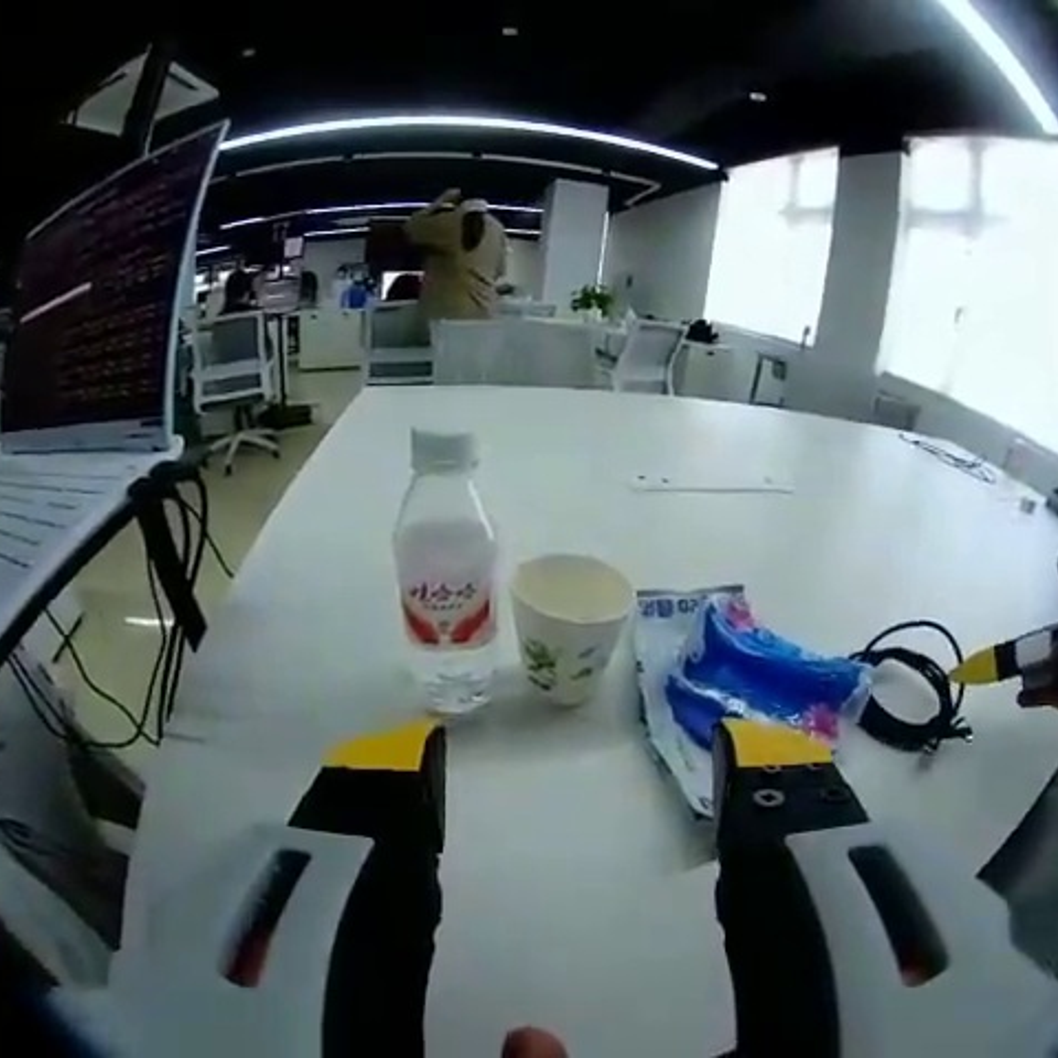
- How far is it from the bottle at (446, 549) over to the paper cup at (574, 600)?
- 10.0 centimetres
- Seen from the camera, which is farther off, the paper cup or the bottle?
- the paper cup
- Hey, how wide's the paper cup?
- 6.4 centimetres
- What's the actual width across the bottle?
- 4.9 centimetres
